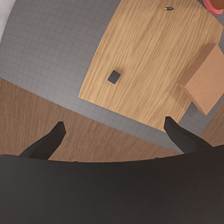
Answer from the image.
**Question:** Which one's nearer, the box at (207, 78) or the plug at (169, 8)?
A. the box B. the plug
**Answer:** B

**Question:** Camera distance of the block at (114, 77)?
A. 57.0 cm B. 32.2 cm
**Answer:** B

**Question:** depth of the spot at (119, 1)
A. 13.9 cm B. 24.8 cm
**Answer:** B

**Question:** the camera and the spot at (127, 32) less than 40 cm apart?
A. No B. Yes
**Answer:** B

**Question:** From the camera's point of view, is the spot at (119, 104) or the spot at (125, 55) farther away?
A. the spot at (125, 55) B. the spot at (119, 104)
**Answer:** B

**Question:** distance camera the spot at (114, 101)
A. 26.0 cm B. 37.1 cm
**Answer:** B

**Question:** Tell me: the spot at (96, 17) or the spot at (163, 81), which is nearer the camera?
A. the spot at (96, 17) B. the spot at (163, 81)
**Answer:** A

